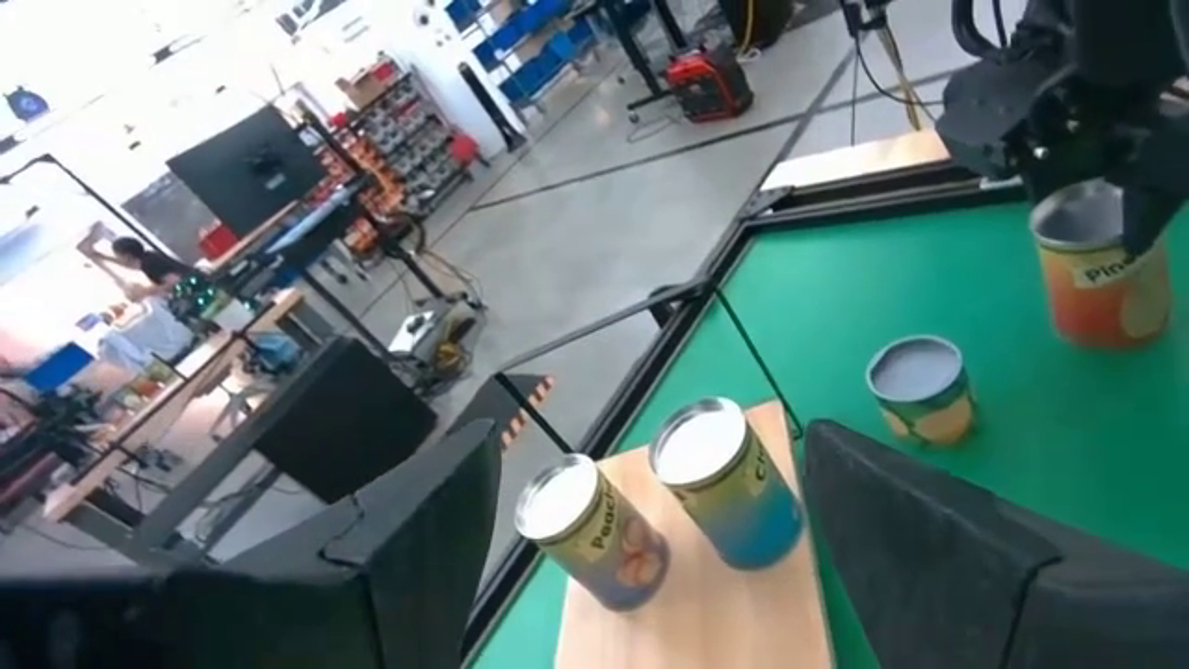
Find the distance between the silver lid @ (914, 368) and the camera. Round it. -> Maybe 43 cm.
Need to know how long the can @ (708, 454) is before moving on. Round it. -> Roughly 11 cm at its longest.
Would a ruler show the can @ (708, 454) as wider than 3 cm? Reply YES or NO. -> YES.
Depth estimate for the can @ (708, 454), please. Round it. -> 36 cm.
